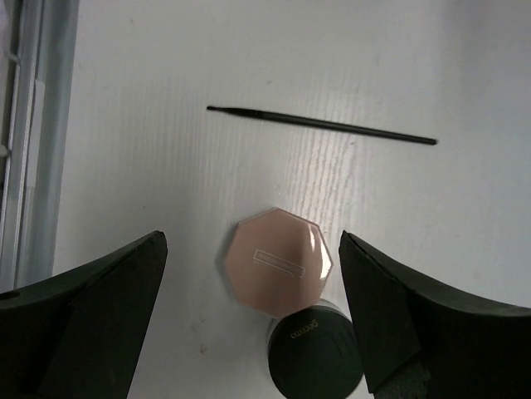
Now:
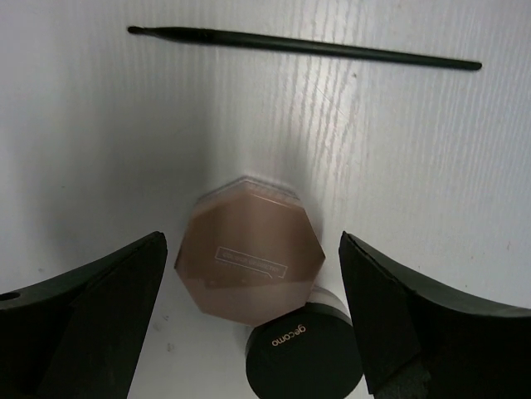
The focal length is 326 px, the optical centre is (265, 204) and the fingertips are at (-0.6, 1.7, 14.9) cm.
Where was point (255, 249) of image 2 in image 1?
[282, 253]
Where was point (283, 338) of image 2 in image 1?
[299, 332]
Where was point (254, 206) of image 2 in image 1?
[283, 221]
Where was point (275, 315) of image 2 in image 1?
[295, 309]
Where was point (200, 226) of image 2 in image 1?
[243, 234]
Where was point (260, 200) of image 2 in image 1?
[287, 217]
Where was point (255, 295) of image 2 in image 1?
[280, 290]
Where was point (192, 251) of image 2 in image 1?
[236, 253]
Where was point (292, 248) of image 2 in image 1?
[309, 254]
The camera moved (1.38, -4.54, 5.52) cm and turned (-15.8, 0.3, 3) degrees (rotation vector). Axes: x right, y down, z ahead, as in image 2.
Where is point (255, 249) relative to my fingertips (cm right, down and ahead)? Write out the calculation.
Match in image 1: (282, 253)
Lens distortion: small
With the camera's turn undone = (282, 253) rotated by (15.8, -0.3, -3) degrees = (280, 162)
Disparity in y = 162 - 249 = -87 px
Pixels from centre = 162 - 204 = -42 px
Depth = (focal length * move down - pixels from centre * move ahead) / disparity = (326 * (-4.54) - (-42) * 5.52) / (-87) = (-1480.04 - (-231.84)) / (-87) = -1248.2 / (-87) = 14.3 cm
Right of the camera = (x - centre x) * depth / focal length = (255 - 265) * 14.3 / 326 = -0.4 cm
Down from the camera = (y - centre y) * depth / focal length = (249 - 204) * 14.3 / 326 = 2.0 cm
From the fingertips = (right, down, depth) - fingertips = (-0.4, 2.0, 14.3) - (-0.6, 1.7, 14.9) = (0.2, 0.3, -0.6) cm
Between the fingers? yes
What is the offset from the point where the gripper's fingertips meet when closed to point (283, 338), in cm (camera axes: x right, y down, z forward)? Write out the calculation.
Match in image 1: (299, 332)
Lens distortion: small
With the camera's turn undone = (299, 332) rotated by (15.8, -0.3, -3) degrees = (299, 234)
Disparity in y = 234 - 338 = -104 px
Pixels from centre = 234 - 204 = 30 px
Depth = (focal length * move down - pixels from centre * move ahead) / disparity = (326 * (-4.54) - 30 * 5.52) / (-104) = (-1480.04 - 165.6) / (-104) = -1645.64 / (-104) = 15.8 cm
Right of the camera = (x - centre x) * depth / focal length = (283 - 265) * 15.8 / 326 = 0.9 cm
Down from the camera = (y - centre y) * depth / focal length = (338 - 204) * 15.8 / 326 = 6.5 cm
From the fingertips = (right, down, depth) - fingertips = (0.9, 6.5, 15.8) - (-0.6, 1.7, 14.9) = (1.5, 4.8, 0.9) cm
Between the fingers? no
